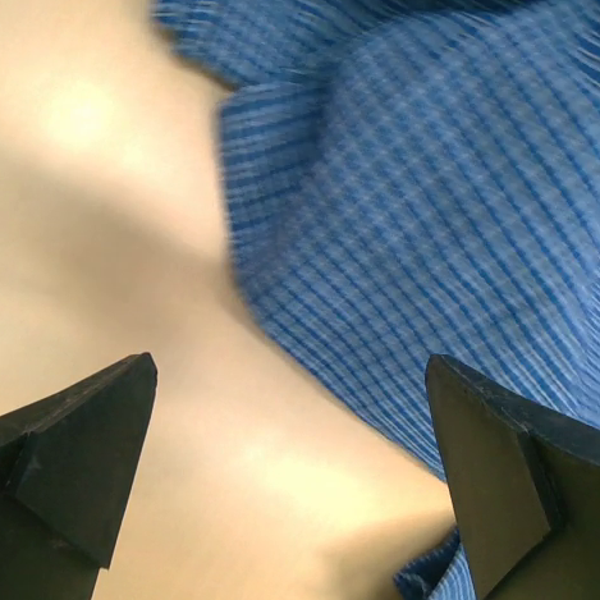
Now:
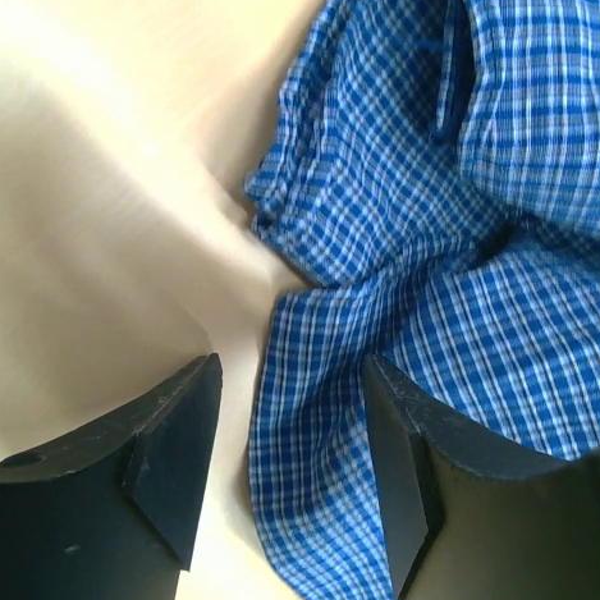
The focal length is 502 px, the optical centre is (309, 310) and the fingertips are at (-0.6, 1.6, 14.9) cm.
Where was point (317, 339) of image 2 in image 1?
[253, 131]
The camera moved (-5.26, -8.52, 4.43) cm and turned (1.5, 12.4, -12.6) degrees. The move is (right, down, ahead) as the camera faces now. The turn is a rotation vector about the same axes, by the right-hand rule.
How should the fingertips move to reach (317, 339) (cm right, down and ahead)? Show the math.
Same point in image 1: (253, 131)
Lens distortion: small
Corrected for the turn = (253, 131) rotated by (-1.5, -12.4, 12.6) degrees = (182, 119)
Disparity in y = 119 − 339 = -220 px
Pixels from centre = 119 − 310 = -191 px
Depth = (focal length × move down − pixels from centre × move ahead) ÷ disparity = (502 × (-8.52) − (-191) × 4.43) ÷ (-220) = (-4277.04 − (-846.13)) ÷ (-220) = -3430.91 ÷ (-220) = 15.6 cm
Right of the camera = (x − centre x) × depth ÷ focal length = (317 − 309) × 15.6 ÷ 502 = 0.2 cm
Down from the camera = (y − centre y) × depth ÷ focal length = (339 − 310) × 15.6 ÷ 502 = 0.9 cm
Offset = (right, down, depth) − fingertips = (0.2, 0.9, 15.6) − (-0.6, 1.6, 14.9) = (0.8, -0.7, 0.7) cm
Between the fingers? maybe
